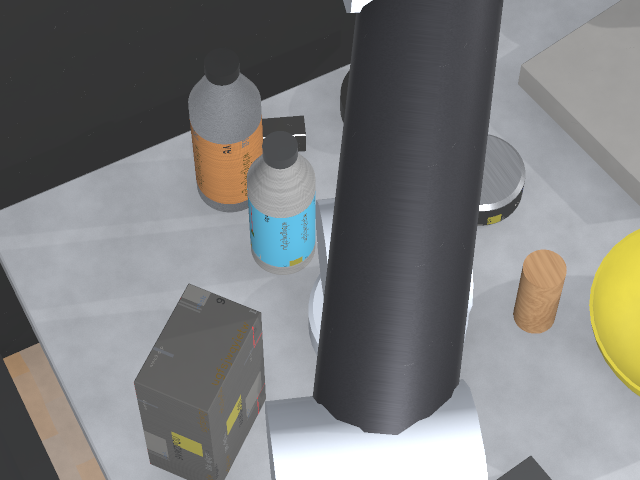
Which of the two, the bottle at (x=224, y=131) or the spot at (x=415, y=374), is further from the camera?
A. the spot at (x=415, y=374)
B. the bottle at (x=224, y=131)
B
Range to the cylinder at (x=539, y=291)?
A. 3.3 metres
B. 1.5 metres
B
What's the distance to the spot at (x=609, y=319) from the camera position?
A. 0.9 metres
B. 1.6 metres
B
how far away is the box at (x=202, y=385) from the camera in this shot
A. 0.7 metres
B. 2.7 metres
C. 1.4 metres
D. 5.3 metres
C
